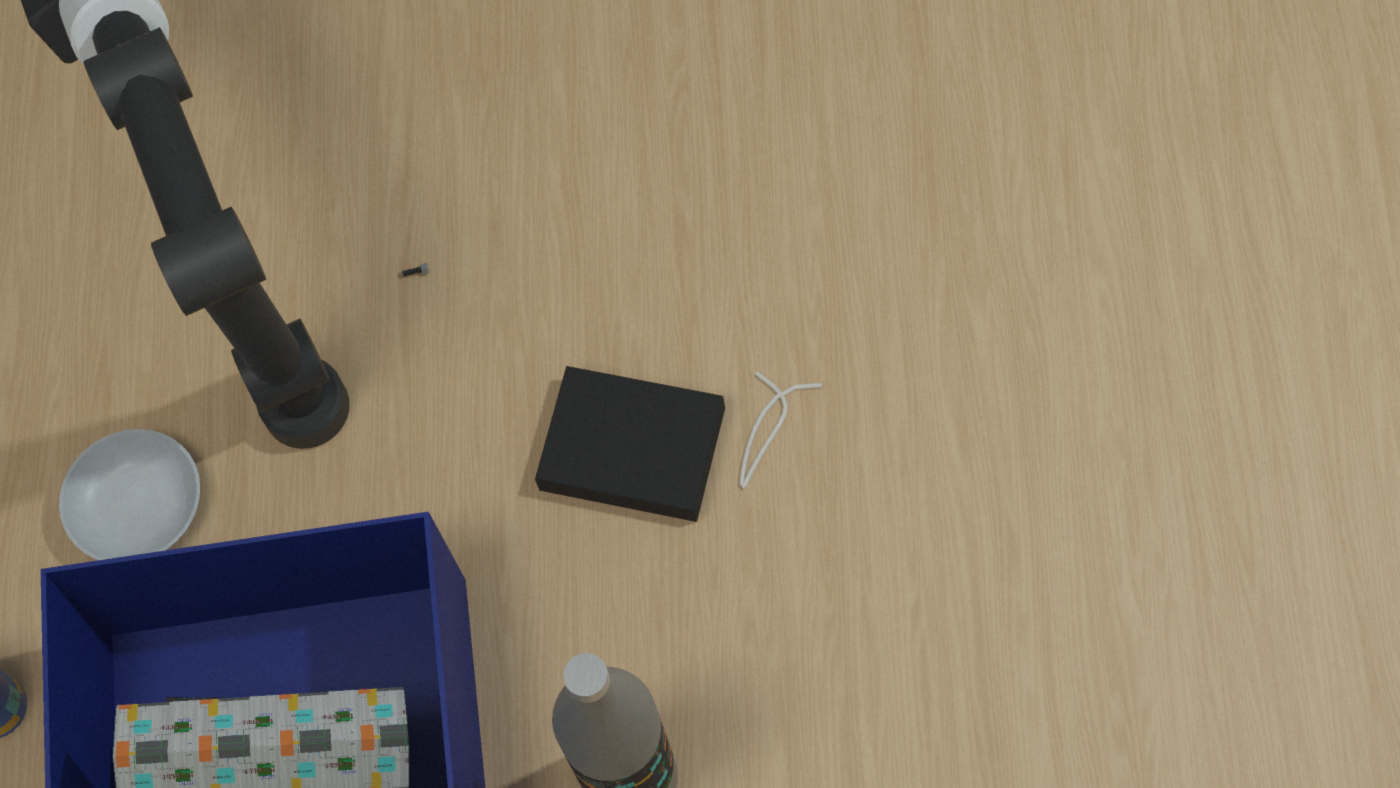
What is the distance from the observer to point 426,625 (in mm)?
1928

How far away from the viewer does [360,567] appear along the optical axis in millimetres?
1871

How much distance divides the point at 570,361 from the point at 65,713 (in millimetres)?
511

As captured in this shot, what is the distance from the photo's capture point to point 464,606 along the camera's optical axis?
1912mm

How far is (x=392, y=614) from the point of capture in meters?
1.93

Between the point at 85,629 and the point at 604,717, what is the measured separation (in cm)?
48.2

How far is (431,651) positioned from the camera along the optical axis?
191.9 centimetres

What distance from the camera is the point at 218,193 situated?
2100 millimetres

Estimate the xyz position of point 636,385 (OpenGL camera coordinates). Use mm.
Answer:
(-53, 7, -1967)

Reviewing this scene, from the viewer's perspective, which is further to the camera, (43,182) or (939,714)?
(43,182)

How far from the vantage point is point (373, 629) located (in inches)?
76.00

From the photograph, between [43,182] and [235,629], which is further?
[43,182]

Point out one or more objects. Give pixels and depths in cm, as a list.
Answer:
- bottle [611,728]: 165.5 cm
- bowl [129,494]: 199.1 cm

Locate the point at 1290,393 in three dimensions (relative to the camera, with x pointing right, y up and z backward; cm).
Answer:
(49.0, 0.0, -195.3)

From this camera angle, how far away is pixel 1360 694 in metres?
1.85

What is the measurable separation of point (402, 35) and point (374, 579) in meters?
0.54

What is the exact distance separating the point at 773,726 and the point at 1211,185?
0.61 meters

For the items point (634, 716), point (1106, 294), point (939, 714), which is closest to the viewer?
point (634, 716)
